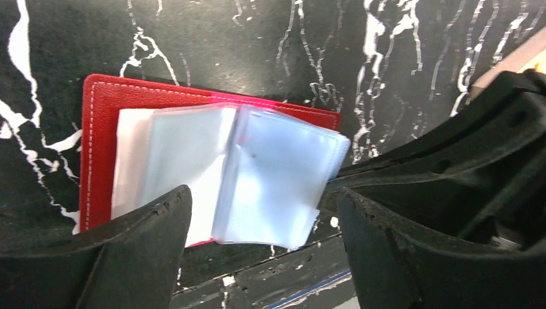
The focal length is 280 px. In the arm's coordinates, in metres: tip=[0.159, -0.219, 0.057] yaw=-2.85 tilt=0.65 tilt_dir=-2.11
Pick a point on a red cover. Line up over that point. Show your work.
Red cover: pixel (114, 93)
Going straight down, the gripper lands at: (245, 172)
Error right in the image ≈ -0.059 m
Error up in the image ≈ 0.051 m
Image right, in the arm's axes = (cos(yaw), sin(yaw)) = (cos(-2.85), sin(-2.85)) = (-0.958, -0.287)
Image up, in the arm's axes = (-sin(yaw), cos(yaw)) = (0.287, -0.958)
Move = error right × image right + error up × image up = -0.059 × (-0.958, -0.287) + 0.051 × (0.287, -0.958) = (0.071, -0.032) m
New position = tip + move = (0.159, -0.219) + (0.071, -0.032) = (0.230, -0.251) m
Distance to move = √(0.071² + (-0.032)²) = 0.078 m
Lined up to begin with (within 0.02 m)? 0.078 ≥ 0.02, so no
